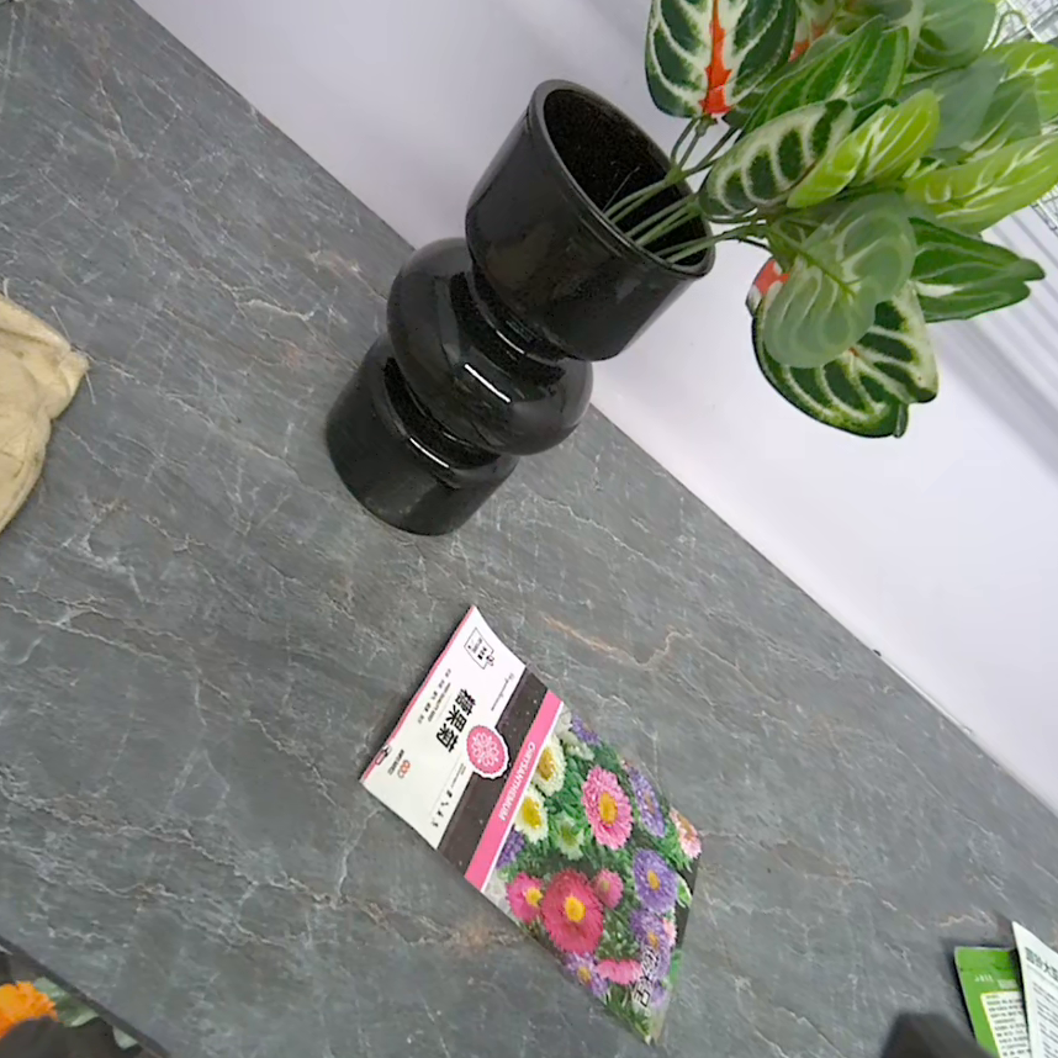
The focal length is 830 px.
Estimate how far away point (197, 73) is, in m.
0.50
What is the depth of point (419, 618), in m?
0.41
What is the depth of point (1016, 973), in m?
0.54
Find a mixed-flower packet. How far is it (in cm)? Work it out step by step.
Pixel: (495, 773)
Edge pixels: (417, 694), (681, 940)
Size in pixels = √((681 - 417)² + (940 - 694)²) = 361 px
Actual size ≈ 17.0 cm
Depth = focal length × actual size / size in pixels = 830 × 17.0 / 361 = 39.1 cm
